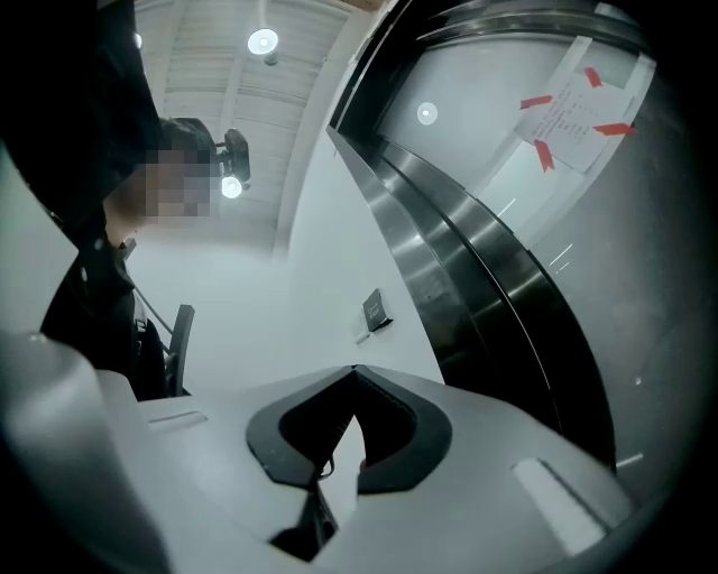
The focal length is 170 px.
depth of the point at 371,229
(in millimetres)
517 mm
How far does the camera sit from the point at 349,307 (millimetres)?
600 mm
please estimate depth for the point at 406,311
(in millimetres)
353 mm
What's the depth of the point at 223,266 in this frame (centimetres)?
329.9 cm
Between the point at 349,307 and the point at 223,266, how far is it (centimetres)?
413.4 cm
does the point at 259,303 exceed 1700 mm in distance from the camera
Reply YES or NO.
YES
